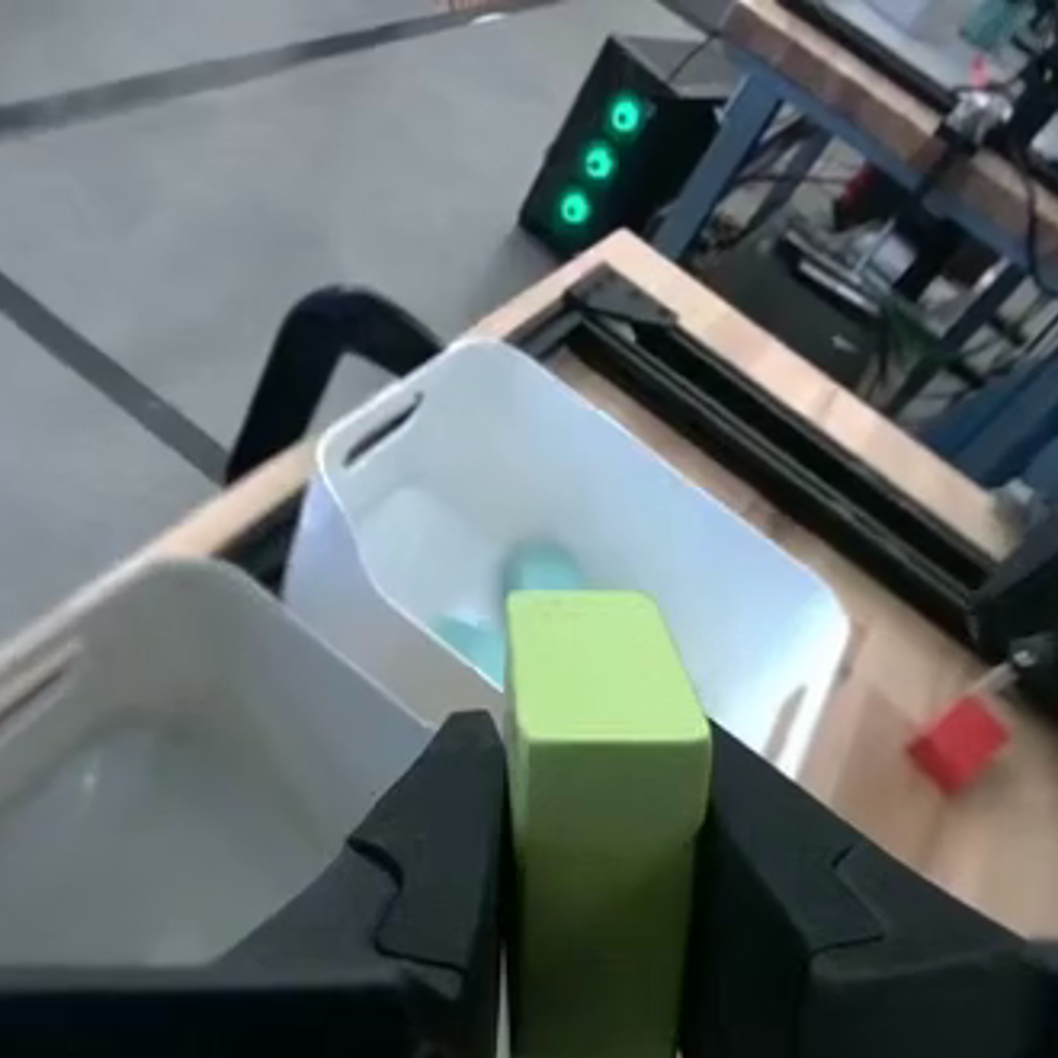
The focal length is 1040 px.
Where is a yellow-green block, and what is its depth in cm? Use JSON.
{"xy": [610, 738], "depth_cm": 7.8}
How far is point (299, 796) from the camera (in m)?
0.350
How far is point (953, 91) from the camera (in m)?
1.475
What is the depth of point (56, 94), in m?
2.243
